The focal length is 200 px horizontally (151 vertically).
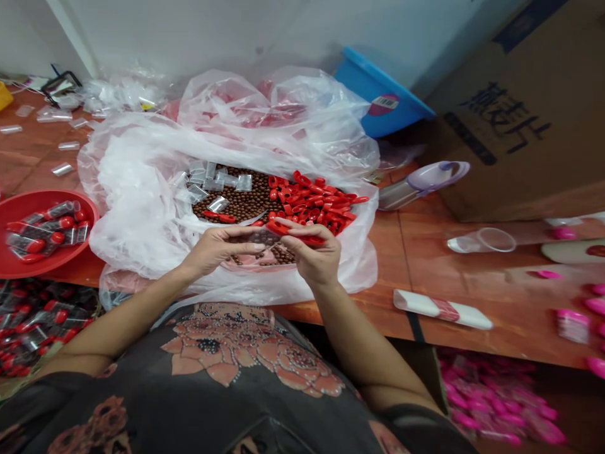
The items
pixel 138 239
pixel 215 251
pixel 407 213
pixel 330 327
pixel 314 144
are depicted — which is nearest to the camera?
pixel 215 251

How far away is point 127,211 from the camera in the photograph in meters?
0.252

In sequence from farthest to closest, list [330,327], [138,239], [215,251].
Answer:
1. [330,327]
2. [138,239]
3. [215,251]

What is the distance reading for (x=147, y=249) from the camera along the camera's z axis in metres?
0.278

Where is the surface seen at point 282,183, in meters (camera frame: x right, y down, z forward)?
(-0.048, -0.141, 0.505)

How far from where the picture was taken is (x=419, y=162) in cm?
74.6

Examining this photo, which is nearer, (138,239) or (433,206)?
(138,239)

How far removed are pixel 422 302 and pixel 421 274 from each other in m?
0.091

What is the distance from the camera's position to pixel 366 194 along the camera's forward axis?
1.889ft

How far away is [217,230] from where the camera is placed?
0.848 ft

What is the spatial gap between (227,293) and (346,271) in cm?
24.1

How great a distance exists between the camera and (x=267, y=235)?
29.0 centimetres

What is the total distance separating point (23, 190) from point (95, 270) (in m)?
0.392

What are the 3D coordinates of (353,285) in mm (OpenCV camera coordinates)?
(88, 146, 448)

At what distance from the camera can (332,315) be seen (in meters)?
0.328

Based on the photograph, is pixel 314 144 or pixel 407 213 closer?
pixel 314 144

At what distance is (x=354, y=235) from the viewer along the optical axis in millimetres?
478

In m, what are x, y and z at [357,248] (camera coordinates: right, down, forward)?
(0.097, 0.056, 0.463)

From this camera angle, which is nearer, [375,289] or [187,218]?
[187,218]

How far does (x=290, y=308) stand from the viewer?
0.424 meters

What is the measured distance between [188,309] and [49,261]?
34.4 cm

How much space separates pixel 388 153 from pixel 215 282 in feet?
2.325

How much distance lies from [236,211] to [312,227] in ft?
0.822
